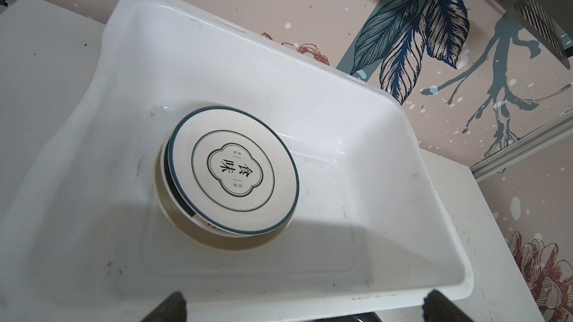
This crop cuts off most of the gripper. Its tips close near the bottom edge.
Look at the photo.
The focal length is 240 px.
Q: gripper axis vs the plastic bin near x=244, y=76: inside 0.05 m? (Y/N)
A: N
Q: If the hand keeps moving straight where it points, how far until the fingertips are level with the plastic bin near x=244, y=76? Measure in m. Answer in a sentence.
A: The along-axis distance from the fingertips to the plastic bin near x=244, y=76 works out to 0.312 m.
